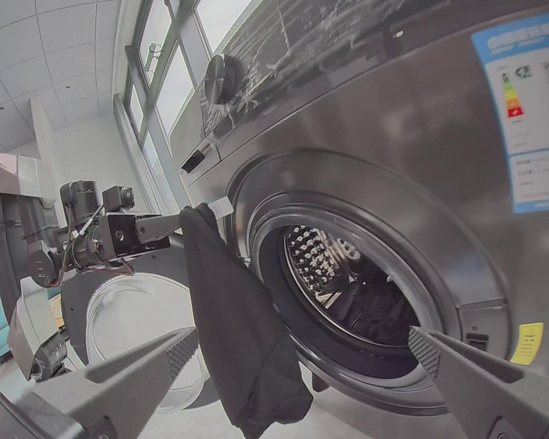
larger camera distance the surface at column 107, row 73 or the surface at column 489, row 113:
surface at column 107, row 73
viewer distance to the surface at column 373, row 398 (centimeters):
31.1
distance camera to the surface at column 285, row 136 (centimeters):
20.8
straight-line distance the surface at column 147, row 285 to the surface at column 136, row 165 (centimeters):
358.1
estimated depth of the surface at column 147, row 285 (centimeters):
40.8
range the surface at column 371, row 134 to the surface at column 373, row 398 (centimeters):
42.6
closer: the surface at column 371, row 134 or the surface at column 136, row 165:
surface at column 371, row 134
